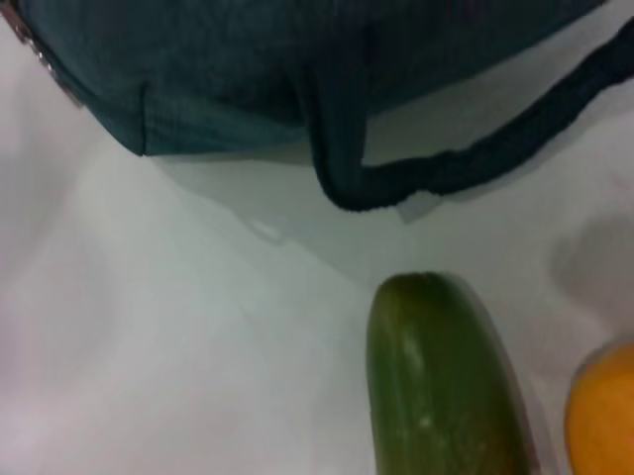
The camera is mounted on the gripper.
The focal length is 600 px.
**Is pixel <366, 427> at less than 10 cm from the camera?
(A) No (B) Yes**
A

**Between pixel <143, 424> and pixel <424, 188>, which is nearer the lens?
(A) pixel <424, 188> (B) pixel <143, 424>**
A

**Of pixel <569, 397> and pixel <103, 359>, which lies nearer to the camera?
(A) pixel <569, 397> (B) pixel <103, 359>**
A

